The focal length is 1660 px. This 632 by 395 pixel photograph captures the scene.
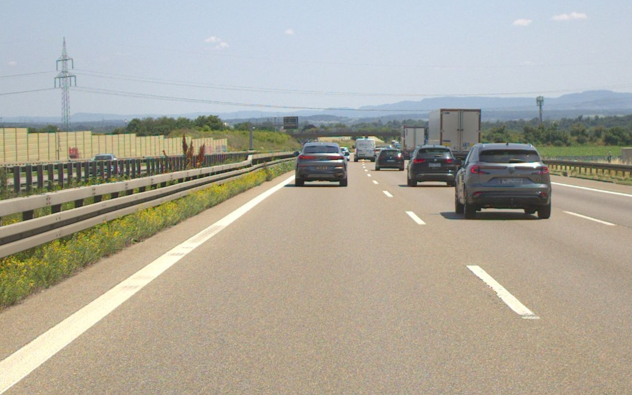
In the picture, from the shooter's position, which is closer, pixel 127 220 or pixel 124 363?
pixel 124 363

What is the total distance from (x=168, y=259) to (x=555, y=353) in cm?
981

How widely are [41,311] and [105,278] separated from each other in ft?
11.8

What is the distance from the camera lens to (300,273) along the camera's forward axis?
19384mm

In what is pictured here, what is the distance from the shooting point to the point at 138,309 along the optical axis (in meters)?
15.1

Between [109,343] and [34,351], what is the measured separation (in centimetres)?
74

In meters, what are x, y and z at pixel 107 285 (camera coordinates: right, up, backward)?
(-2.20, -0.92, -17.51)

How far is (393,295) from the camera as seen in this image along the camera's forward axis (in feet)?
54.6

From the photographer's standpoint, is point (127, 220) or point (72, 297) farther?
point (127, 220)

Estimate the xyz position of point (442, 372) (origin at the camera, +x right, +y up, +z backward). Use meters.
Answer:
(0.84, -1.15, -11.00)

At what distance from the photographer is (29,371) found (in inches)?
434

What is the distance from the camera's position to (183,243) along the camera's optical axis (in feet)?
80.8

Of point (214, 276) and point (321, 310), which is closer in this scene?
point (321, 310)

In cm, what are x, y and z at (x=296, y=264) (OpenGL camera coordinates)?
(-24, -82, -2049)

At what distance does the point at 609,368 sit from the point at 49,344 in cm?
416

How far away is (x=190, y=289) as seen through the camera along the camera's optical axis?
1695cm

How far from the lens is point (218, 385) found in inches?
414

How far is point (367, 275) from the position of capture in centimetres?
1887

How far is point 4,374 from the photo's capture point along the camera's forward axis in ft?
35.5

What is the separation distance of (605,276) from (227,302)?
5.23 m

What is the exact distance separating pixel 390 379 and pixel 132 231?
12.6 metres

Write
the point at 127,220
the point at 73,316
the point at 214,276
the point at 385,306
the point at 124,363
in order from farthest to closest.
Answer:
the point at 127,220, the point at 214,276, the point at 385,306, the point at 73,316, the point at 124,363

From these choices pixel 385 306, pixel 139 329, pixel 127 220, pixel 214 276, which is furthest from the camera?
pixel 127 220
